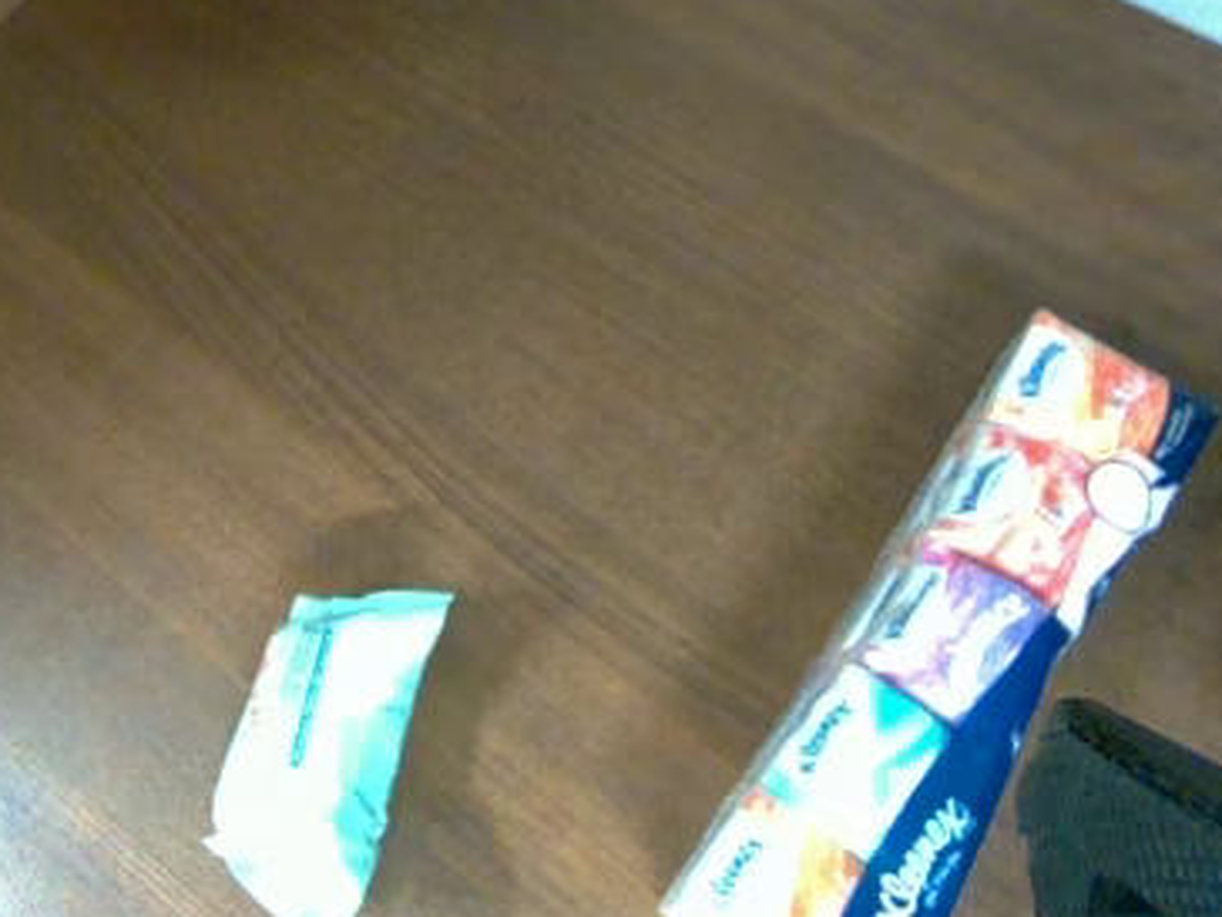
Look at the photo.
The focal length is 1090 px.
The longest visible dimension of the small teal-white packet is 4.5 inches.
The span of the small teal-white packet from edge to edge is 2.4 inches.
